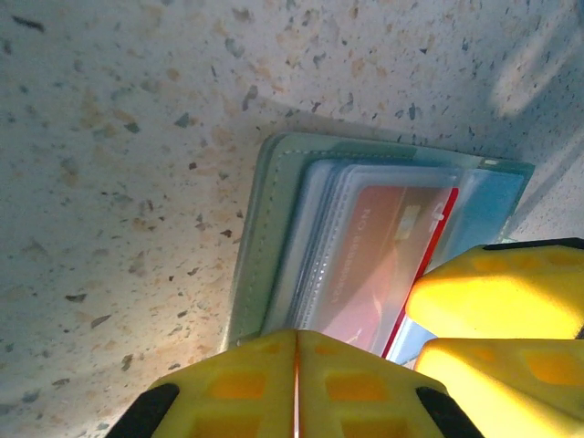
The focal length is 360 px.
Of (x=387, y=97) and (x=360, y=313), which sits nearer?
(x=387, y=97)

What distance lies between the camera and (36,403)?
0.224 ft

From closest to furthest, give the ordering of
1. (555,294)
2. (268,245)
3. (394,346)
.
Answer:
(268,245) → (555,294) → (394,346)

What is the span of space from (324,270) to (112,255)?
0.05m

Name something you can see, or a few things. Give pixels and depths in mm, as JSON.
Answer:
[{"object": "red credit card", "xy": [384, 265], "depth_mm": 109}]

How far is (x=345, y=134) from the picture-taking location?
0.09 meters

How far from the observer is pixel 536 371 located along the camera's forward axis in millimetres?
80

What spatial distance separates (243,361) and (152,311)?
0.073 feet

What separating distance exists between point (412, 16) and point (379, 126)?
0.03 metres

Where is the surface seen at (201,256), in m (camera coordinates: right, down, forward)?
(-0.020, 0.008, 0.077)

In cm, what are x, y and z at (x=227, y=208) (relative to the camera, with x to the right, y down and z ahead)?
(-1.4, -0.2, 7.6)

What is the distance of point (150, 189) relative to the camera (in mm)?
64

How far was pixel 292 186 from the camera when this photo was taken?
0.256 ft

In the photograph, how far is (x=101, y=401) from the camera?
78 mm

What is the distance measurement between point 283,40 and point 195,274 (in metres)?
0.05

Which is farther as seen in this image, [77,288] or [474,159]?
[474,159]

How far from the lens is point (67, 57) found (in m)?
0.05

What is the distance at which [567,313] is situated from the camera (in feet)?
0.37
